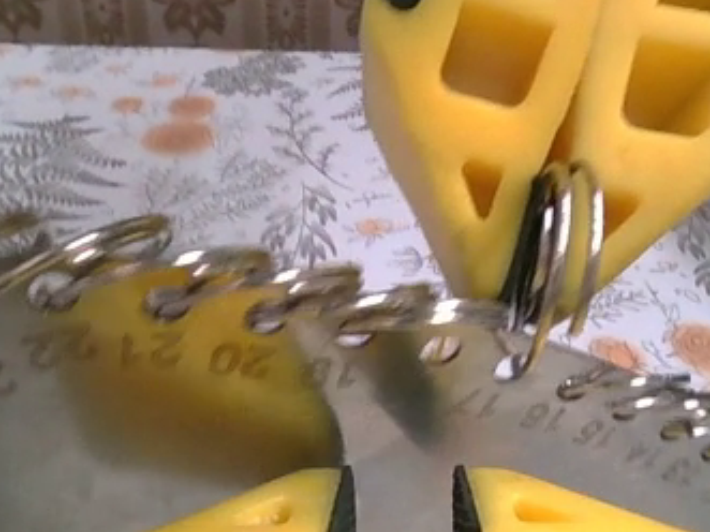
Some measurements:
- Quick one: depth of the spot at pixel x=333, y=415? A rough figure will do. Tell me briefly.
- In camera coordinates, the spot at pixel x=333, y=415 has a depth of 10 centimeters.
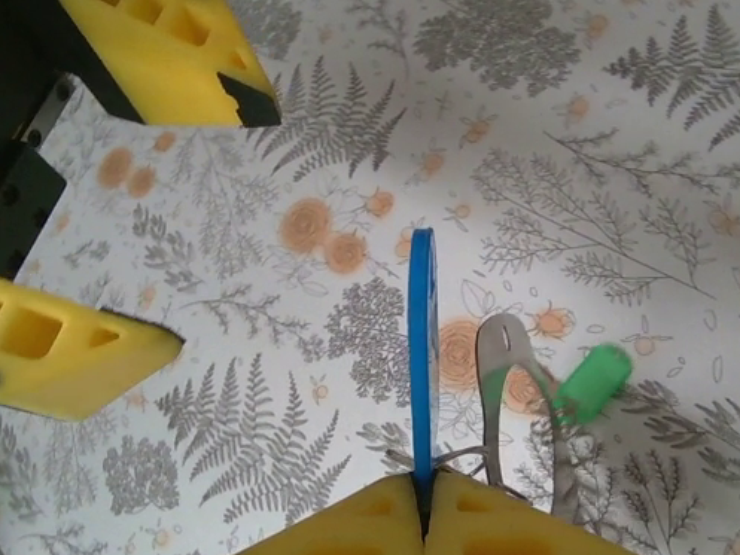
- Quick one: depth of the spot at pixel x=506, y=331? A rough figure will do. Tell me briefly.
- In camera coordinates, the spot at pixel x=506, y=331 has a depth of 32 centimeters.
